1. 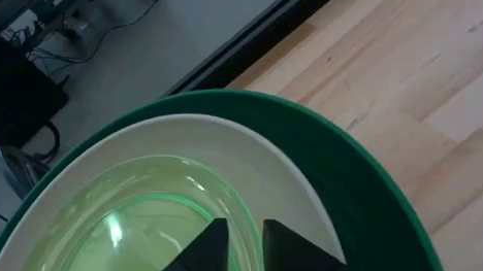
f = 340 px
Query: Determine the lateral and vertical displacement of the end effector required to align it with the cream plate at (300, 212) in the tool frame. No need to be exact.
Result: right: 0.02 m, up: 0.00 m
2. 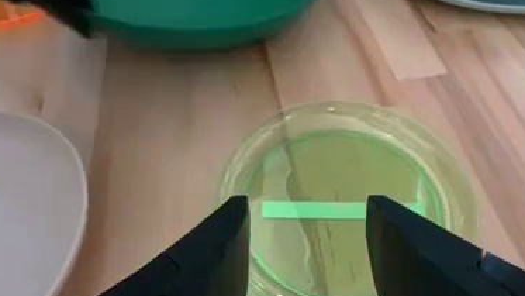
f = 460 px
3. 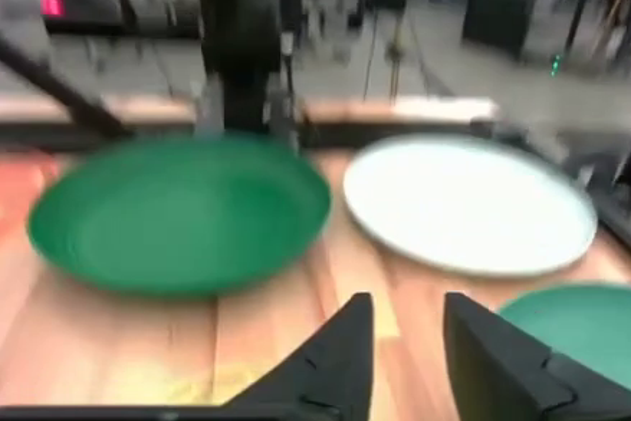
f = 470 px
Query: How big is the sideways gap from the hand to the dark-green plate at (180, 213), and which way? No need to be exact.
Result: left: 0.19 m
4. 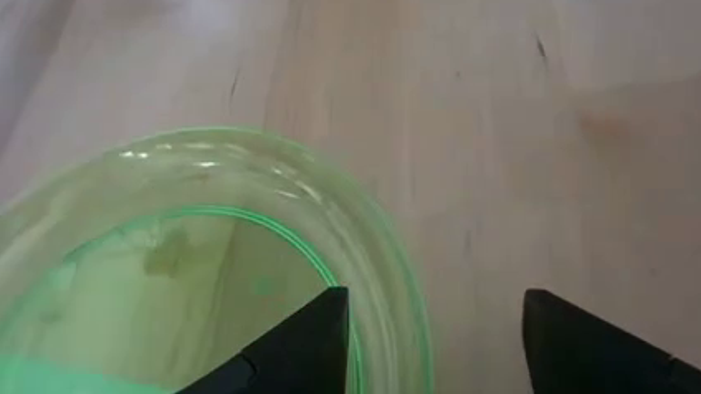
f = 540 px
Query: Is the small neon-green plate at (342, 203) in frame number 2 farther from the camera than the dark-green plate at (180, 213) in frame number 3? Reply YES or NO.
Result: NO
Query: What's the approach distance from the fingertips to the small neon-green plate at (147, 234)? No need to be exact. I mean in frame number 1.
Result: approximately 0.06 m
